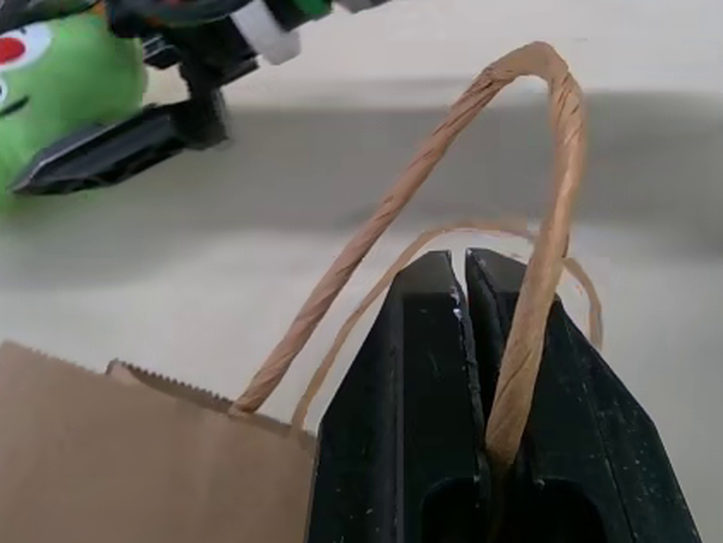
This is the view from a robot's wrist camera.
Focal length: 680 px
The camera sees point <232, 21> at a depth of twenty-three centimetres.
Depth-wise, of point <141, 263> and point <682, 12>, the nearer is point <141, 263>.
The z-distance from the camera to point <682, 103> is thirty-two centimetres.
